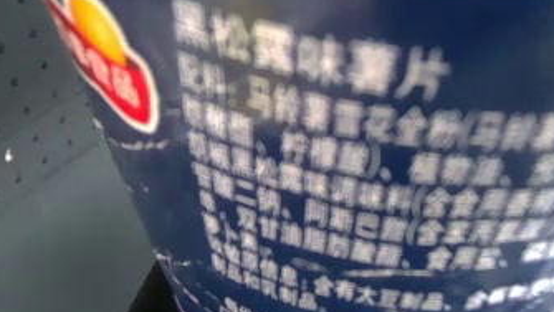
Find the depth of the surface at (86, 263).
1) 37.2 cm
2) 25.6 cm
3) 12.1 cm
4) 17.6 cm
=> 1
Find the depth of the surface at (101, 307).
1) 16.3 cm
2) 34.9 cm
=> 2
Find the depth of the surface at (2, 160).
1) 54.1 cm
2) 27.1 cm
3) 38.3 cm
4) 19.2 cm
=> 3
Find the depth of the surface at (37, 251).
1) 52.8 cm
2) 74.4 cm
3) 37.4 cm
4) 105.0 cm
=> 3
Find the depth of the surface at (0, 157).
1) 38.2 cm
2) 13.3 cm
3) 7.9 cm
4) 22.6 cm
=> 1
